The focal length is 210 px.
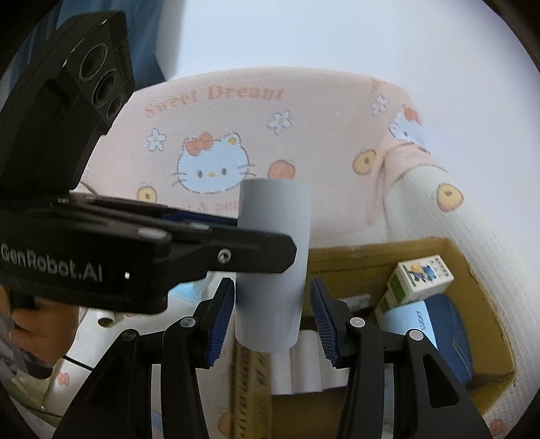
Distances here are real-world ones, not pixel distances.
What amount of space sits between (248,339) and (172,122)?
1.614 ft

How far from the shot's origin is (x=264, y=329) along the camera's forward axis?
10.9 centimetres

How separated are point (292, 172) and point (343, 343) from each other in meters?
0.434

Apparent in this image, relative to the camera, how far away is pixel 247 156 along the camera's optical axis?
1.535ft

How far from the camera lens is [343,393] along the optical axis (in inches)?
7.94

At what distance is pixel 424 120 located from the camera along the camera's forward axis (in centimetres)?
32.1

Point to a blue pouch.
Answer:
[438,333]

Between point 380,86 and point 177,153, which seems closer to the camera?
point 380,86

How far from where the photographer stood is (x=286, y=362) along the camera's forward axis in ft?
0.798

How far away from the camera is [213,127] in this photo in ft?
1.401

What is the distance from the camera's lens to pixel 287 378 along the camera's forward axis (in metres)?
0.224

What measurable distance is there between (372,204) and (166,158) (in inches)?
19.92

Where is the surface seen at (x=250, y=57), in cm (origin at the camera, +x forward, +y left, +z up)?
(36.9, 4.8, 39.9)

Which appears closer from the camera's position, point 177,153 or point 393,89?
point 393,89

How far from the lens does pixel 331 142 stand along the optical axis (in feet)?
1.380

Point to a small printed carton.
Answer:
(419, 279)

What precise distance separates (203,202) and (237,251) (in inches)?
18.33

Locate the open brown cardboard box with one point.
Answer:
[473, 270]

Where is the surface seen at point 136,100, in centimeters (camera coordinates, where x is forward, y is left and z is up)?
(37.8, 34.8, 32.8)
